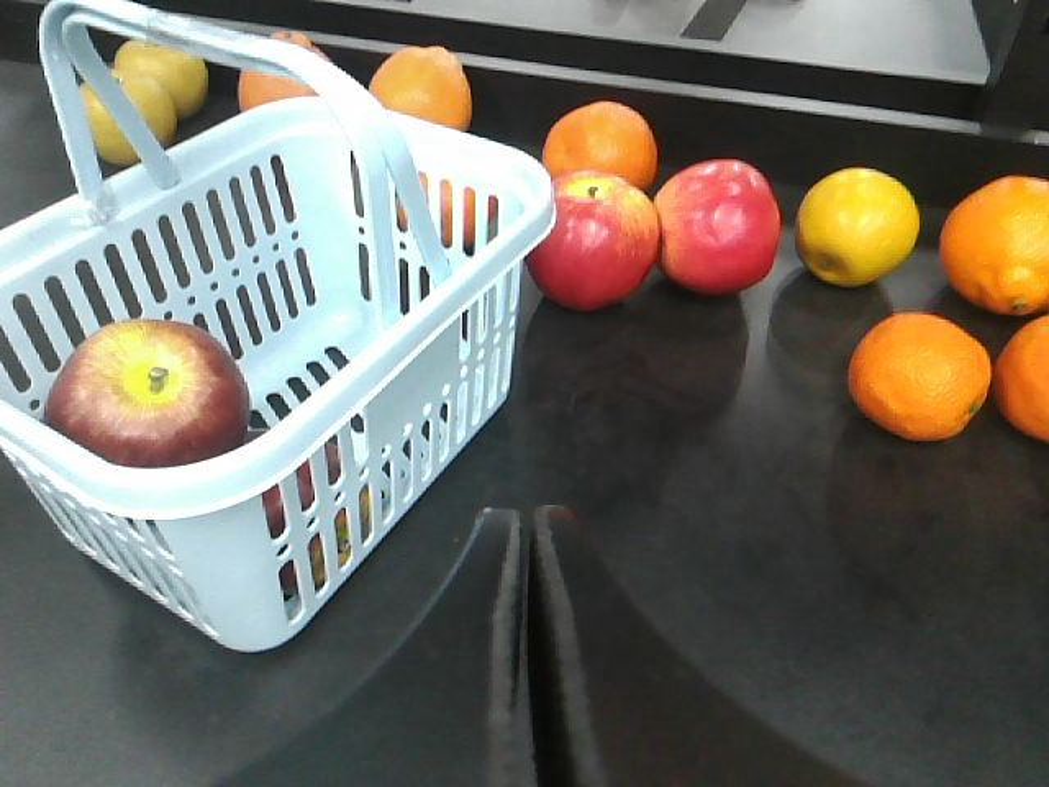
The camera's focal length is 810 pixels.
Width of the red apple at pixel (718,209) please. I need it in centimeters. 7.6
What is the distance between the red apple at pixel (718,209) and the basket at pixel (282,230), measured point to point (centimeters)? 27.1
